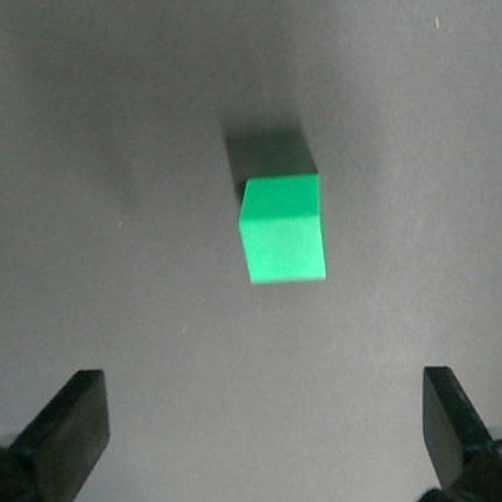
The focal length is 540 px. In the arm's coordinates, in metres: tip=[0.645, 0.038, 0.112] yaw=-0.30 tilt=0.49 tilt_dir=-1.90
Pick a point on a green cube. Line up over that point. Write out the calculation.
Green cube: at (283, 235)
Where the gripper would land: (278, 235)
Gap right in the image ≈ 0.002 m
Gap up in the image ≈ 0.000 m
Image right, in the arm's axes = (cos(yaw), sin(yaw)) = (cos(-0.30), sin(-0.30)) = (0.955, -0.296)
Image up, in the arm's axes = (-sin(yaw), cos(yaw)) = (0.296, 0.955)
Move = gap right × image right + gap up × image up = 0.002 × (0.955, -0.296) + 0.000 × (0.296, 0.955) = (0.002, -0.001) m
Target = tip + move = (0.645, 0.038) + (0.002, -0.001) = (0.647, 0.037) m
Distance to move = √(0.002² + (-0.001)²) = 0.002 m
Lined up already (within 0.02 m)? 0.002 < 0.02, so yes
